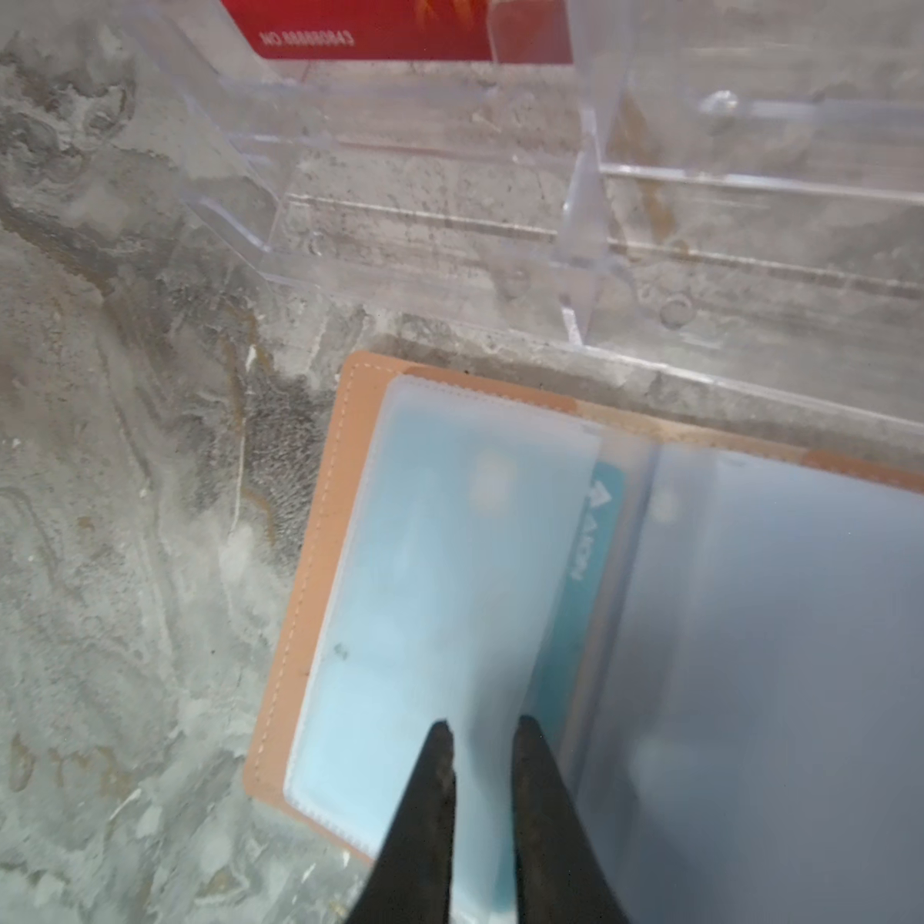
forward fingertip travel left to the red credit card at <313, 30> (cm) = 8.0
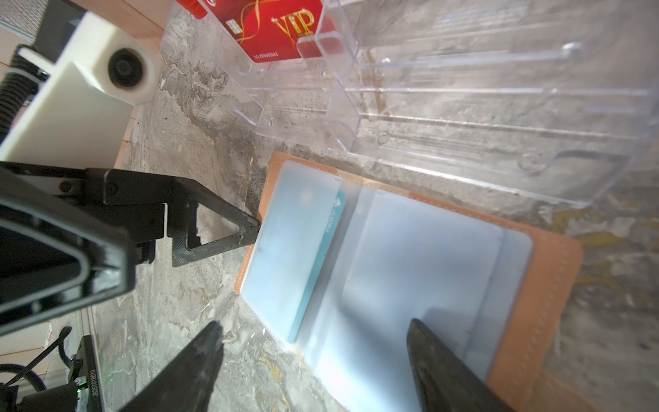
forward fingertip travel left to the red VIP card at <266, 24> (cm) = 10.2
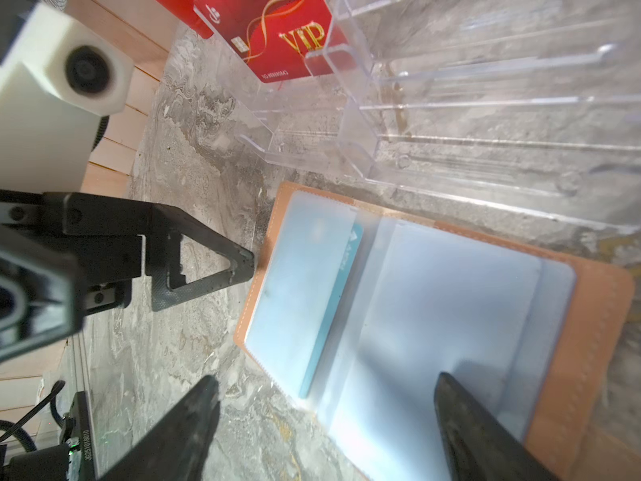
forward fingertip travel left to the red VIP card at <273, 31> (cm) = 10.4
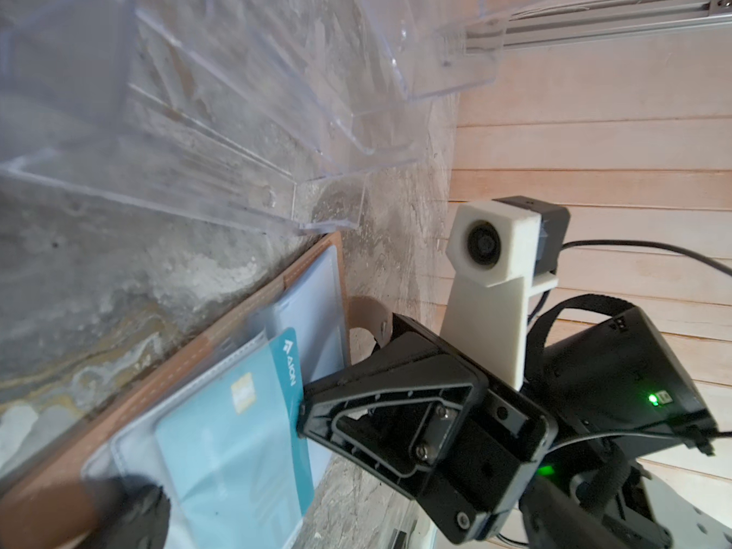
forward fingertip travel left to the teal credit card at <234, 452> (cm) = 2.3
